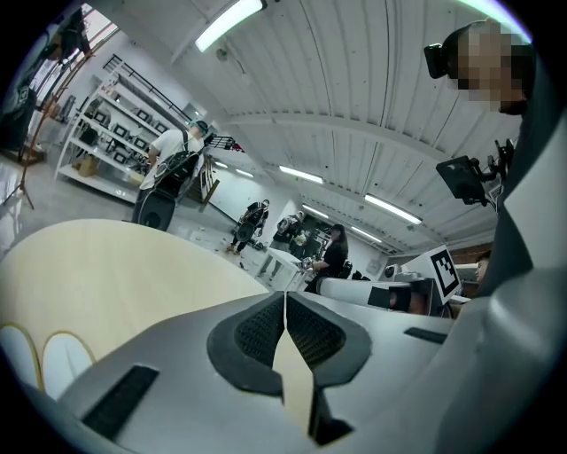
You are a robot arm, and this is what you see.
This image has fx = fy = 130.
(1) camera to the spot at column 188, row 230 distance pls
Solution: approximately 268 cm
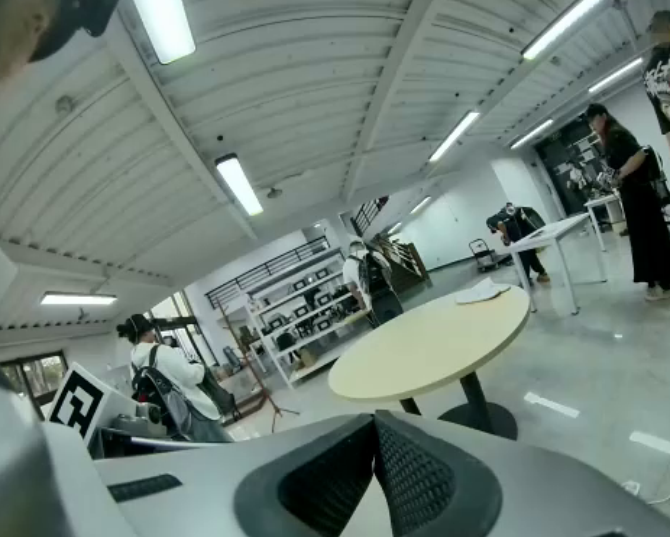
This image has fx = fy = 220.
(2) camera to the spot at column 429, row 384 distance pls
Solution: approximately 50 cm
